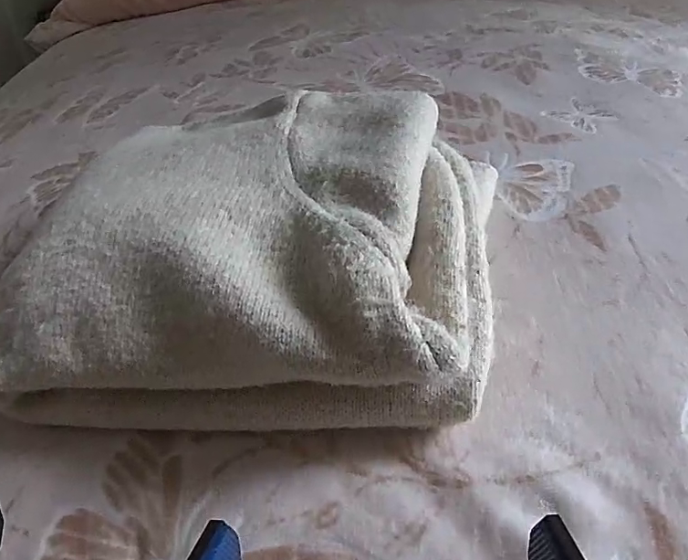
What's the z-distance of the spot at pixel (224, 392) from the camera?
Roughly 23 centimeters from the viewpoint.
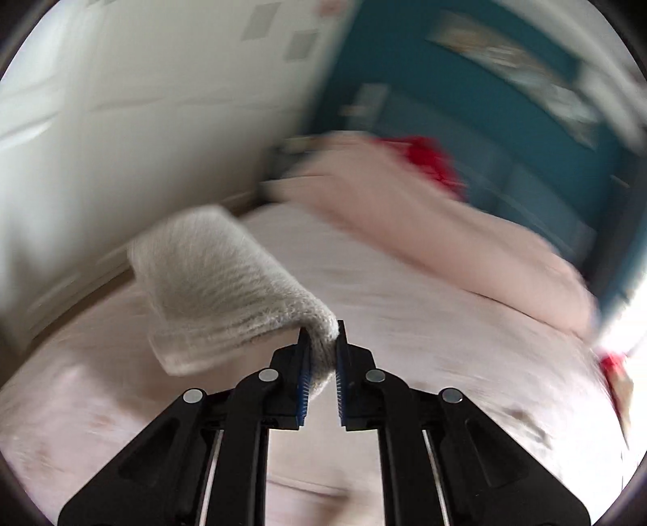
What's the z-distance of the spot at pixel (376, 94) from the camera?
Roughly 129 centimeters from the viewpoint.
